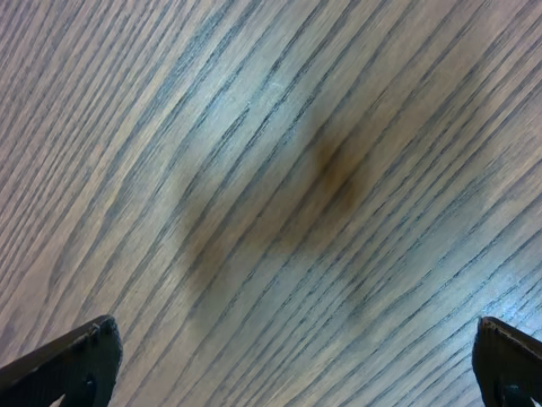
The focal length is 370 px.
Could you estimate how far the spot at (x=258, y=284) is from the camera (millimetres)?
161
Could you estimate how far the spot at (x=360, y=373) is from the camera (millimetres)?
163
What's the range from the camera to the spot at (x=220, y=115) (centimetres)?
14.9
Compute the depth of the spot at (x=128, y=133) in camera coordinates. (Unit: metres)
0.156
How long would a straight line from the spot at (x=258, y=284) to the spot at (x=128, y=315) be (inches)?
2.5
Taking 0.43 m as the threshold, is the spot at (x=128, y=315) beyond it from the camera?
No
